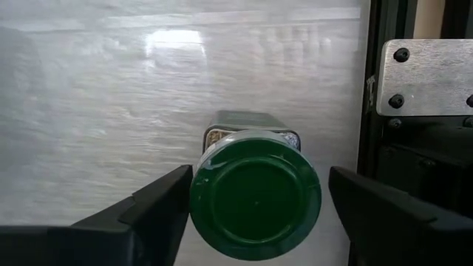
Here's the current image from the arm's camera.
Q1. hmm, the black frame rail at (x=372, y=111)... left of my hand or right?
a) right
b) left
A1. a

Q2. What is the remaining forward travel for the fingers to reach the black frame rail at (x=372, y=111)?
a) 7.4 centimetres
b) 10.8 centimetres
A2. a

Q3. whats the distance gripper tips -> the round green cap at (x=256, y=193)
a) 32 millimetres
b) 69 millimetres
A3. a

